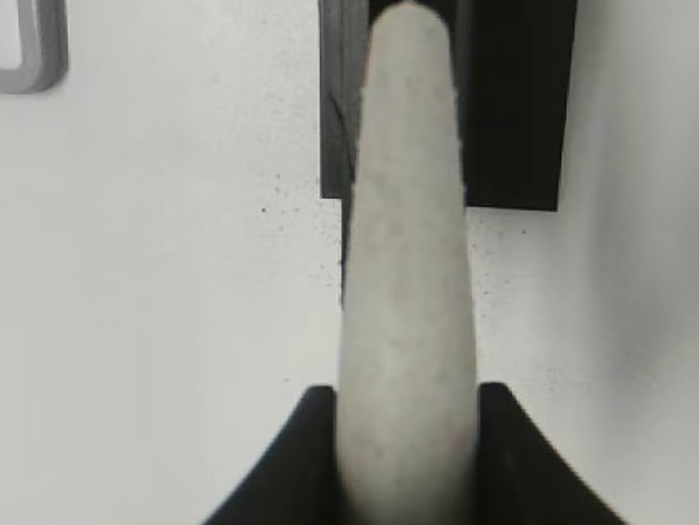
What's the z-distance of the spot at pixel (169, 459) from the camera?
326 millimetres

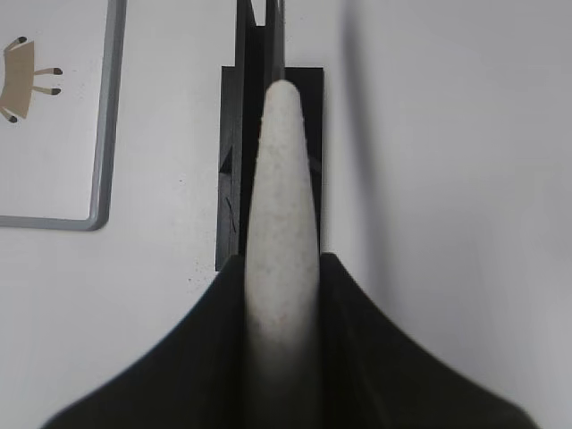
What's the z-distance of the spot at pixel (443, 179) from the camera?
332 millimetres

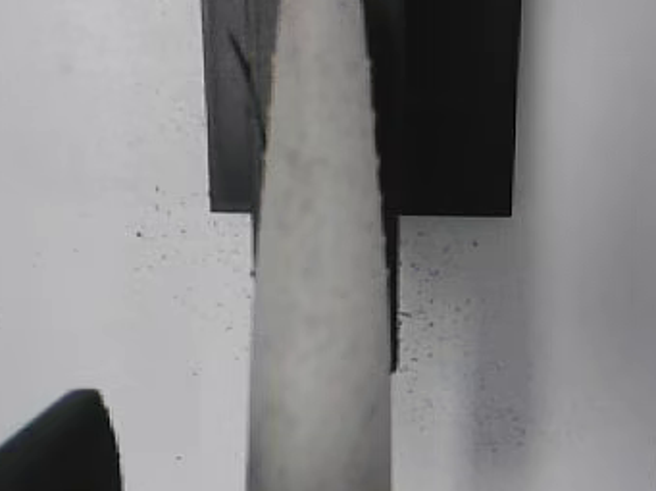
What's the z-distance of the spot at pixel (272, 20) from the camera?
116 millimetres

